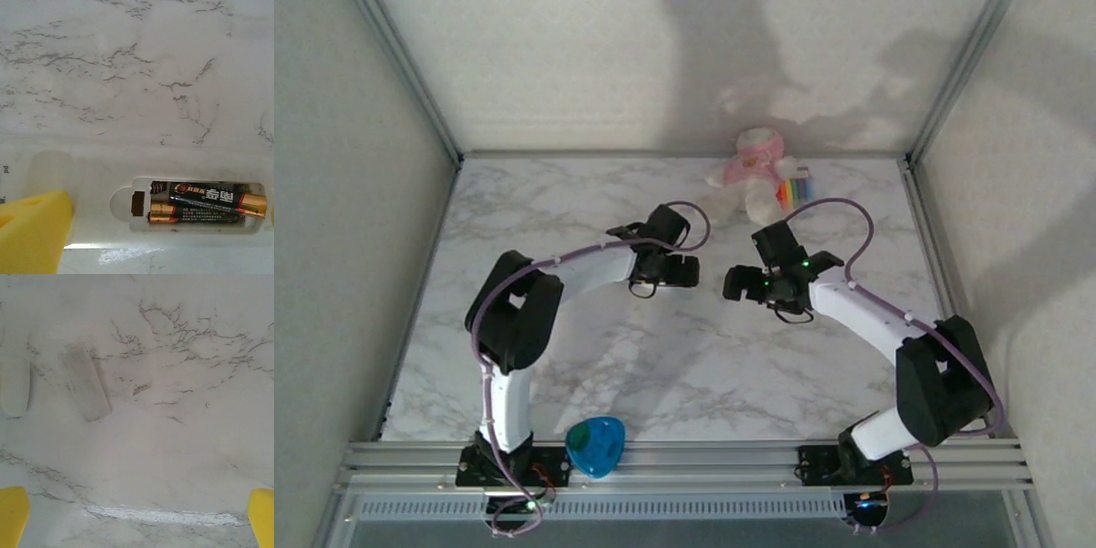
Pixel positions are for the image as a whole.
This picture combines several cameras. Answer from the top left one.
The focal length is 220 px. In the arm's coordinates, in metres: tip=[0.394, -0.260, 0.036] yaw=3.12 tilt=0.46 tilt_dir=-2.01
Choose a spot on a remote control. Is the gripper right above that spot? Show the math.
Remote control: at (91, 194)
Where the gripper would land: (170, 201)
Gap right in the image ≈ -0.033 m
Gap up in the image ≈ 0.005 m
Image right, in the arm's axes = (cos(yaw), sin(yaw)) = (cos(3.12), sin(3.12)) = (-1.000, 0.022)
Image up, in the arm's axes = (-sin(yaw), cos(yaw)) = (-0.022, -1.000)
Move = gap right × image right + gap up × image up = -0.033 × (-1.000, 0.022) + 0.005 × (-0.022, -1.000) = (0.033, -0.006) m
Goal = tip + move = (0.394, -0.260) + (0.033, -0.006) = (0.427, -0.266) m
Distance to move = √(0.033² + (-0.006)²) = 0.034 m
Lined up (within 0.02 m)? 0.034 ≥ 0.02, so no
